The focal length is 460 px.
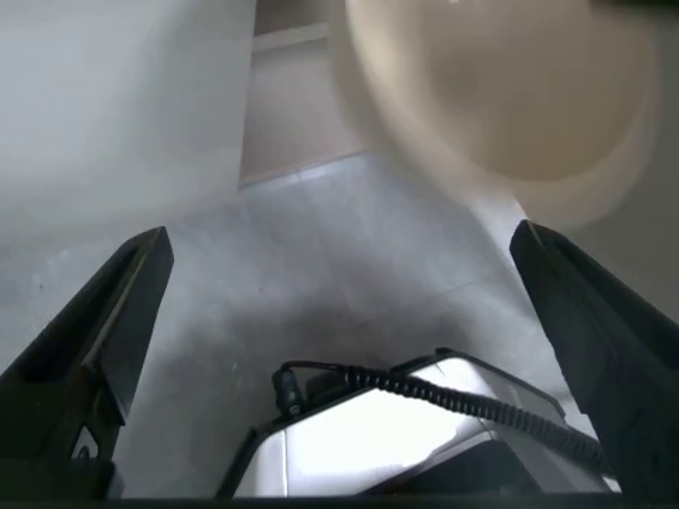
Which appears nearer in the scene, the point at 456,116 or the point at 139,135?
the point at 456,116

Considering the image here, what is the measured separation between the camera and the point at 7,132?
284mm

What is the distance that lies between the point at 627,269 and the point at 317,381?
0.41 m

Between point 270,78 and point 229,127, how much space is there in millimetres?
286

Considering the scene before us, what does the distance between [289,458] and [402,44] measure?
1.239 feet

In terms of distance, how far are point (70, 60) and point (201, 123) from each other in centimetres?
13.7

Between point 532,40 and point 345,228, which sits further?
point 345,228

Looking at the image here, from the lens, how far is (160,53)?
0.899 ft

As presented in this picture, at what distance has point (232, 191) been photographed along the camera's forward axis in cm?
58.7

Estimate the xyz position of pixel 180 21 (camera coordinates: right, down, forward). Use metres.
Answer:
(-0.090, -0.132, 0.256)

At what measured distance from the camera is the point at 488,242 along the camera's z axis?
0.81 metres

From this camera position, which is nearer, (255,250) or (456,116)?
(456,116)

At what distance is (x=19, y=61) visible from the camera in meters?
0.23

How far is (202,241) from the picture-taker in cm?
68.9

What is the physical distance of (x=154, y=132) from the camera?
14.26 inches

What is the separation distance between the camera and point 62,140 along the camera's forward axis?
0.32 m

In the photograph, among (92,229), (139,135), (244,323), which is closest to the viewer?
(139,135)

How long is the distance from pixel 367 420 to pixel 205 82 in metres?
0.34

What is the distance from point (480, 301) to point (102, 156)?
2.026 ft

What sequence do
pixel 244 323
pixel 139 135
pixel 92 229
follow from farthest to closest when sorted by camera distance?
pixel 244 323, pixel 92 229, pixel 139 135

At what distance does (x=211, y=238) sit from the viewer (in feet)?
2.28

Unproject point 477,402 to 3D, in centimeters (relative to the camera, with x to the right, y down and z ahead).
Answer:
(14.3, 15.5, 48.7)

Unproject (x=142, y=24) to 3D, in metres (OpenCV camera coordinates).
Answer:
(-0.108, -0.126, 0.246)
